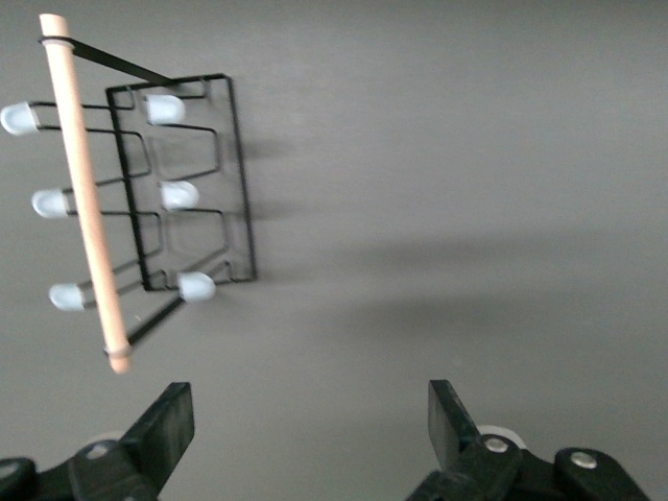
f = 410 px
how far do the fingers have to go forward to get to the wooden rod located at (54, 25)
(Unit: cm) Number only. 11
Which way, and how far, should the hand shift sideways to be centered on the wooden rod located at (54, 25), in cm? left 17
